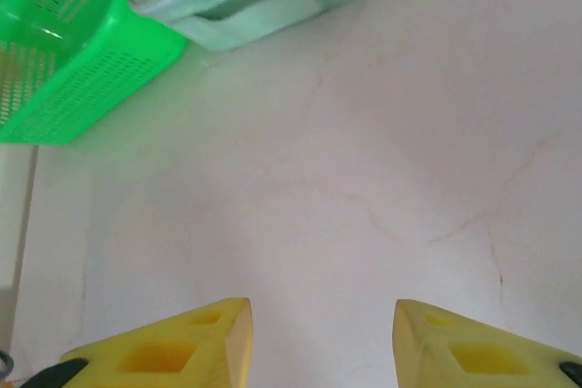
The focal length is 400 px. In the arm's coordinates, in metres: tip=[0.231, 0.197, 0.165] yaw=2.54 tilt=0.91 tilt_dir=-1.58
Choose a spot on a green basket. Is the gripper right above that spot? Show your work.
Green basket: pixel (107, 53)
Where the gripper would land: (489, 297)
Gap right in the image ≈ -0.295 m
Gap up in the image ≈ 0.209 m
Image right, in the arm's axes = (cos(yaw), sin(yaw)) = (cos(2.54), sin(2.54)) = (-0.824, 0.566)
Image up, in the arm's axes = (-sin(yaw), cos(yaw)) = (-0.566, -0.824)
Move = gap right · image right + gap up · image up = -0.295 · (-0.824, 0.566) + 0.209 · (-0.566, -0.824) = (0.125, -0.339) m
Target = tip + move = (0.231, 0.197) + (0.125, -0.339) = (0.356, -0.142) m
Length of the move = √(0.125² + (-0.339)²) = 0.361 m
Lined up (within 0.02 m)? 0.361 ≥ 0.02, so no
